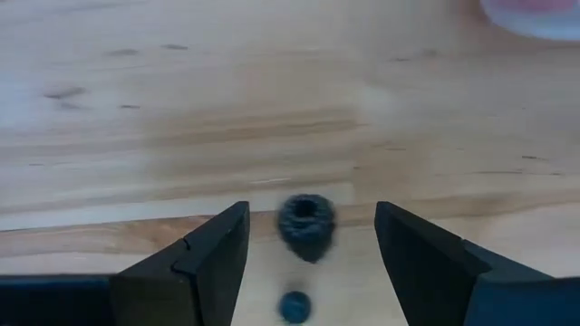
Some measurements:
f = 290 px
Relative to the camera, the spot at (464, 224) sits at a depth of 0.127 m.
In camera coordinates, the spot at (192, 35) has a depth of 0.100 m.
The spot at (436, 129) has a depth from the camera of 0.114 m.
From where the picture was taken, the spot at (454, 60) is about 0.107 m away.
The z-distance from the camera to the spot at (335, 220) is 0.123 m.
